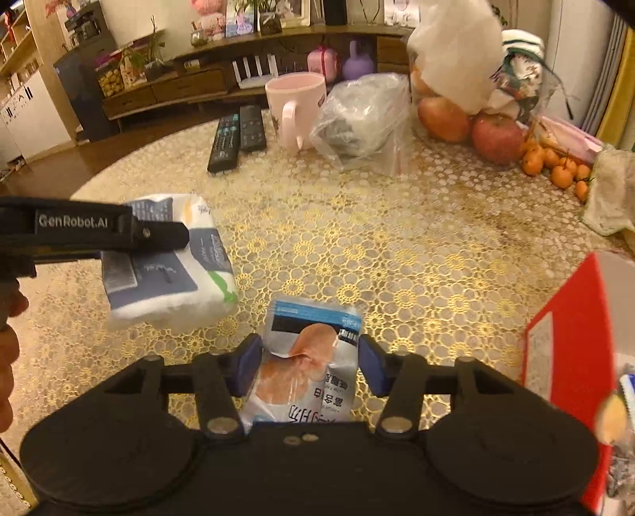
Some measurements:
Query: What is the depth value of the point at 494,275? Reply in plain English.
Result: Close to 24.7 cm.
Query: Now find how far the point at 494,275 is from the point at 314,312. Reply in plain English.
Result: Approximately 20.5 cm.
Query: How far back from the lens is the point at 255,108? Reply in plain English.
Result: Close to 46.7 cm.
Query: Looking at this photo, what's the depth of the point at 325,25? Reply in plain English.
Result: Its depth is about 120.4 cm.
